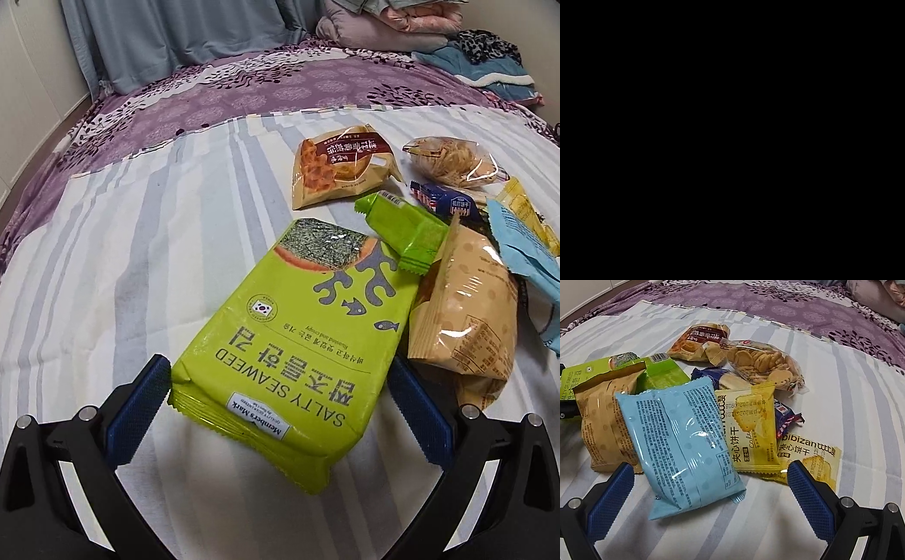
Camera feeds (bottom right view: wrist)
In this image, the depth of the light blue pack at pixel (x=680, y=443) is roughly twelve centimetres.
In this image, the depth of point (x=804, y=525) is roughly thirteen centimetres.
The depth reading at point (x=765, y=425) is fifteen centimetres.
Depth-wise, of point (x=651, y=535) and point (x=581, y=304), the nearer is point (x=651, y=535).
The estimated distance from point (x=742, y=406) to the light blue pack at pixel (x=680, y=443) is six centimetres.
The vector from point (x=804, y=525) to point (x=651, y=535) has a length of twelve centimetres.
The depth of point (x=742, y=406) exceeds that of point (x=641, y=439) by four centimetres.
